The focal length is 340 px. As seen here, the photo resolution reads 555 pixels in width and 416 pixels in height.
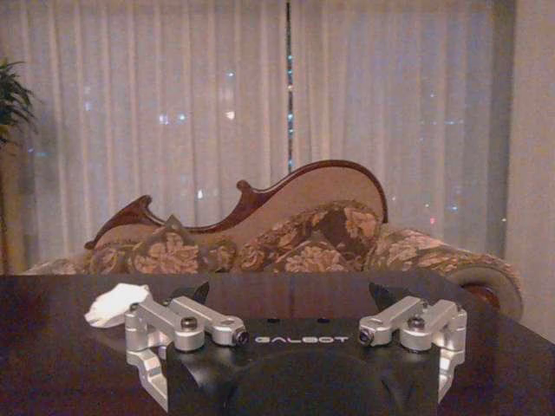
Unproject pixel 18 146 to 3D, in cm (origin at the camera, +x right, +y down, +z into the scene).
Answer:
(-190.3, -47.9, 250.0)

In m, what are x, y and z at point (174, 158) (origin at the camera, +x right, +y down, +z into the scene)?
(-0.741, -0.390, 2.533)

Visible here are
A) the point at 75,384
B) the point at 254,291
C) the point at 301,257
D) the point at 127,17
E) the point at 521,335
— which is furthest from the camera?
the point at 127,17

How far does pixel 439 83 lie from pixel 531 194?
1.086 meters

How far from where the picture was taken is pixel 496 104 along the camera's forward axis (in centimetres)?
255.3

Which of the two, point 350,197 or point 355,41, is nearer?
point 350,197

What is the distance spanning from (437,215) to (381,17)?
154.6 centimetres

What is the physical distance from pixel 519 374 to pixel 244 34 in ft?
8.572

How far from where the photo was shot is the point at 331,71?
251.7 cm

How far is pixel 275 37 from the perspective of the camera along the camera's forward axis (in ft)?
8.118

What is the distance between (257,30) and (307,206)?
1462mm

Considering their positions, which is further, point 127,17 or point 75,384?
point 127,17

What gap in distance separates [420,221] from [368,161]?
0.614 meters

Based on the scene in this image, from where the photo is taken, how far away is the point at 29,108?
6.810ft

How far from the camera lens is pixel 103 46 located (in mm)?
2453

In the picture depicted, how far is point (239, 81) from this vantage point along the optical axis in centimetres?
248.8

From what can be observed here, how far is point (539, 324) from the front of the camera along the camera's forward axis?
1.839 meters

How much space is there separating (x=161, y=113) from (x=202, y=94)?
0.334 meters

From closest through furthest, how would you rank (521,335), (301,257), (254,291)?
(521,335) → (254,291) → (301,257)

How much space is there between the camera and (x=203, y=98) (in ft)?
8.183

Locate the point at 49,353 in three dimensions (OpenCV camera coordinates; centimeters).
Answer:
(-25.5, 16.3, 38.1)

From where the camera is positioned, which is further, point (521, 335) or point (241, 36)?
point (241, 36)

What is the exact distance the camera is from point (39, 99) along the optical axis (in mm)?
2478
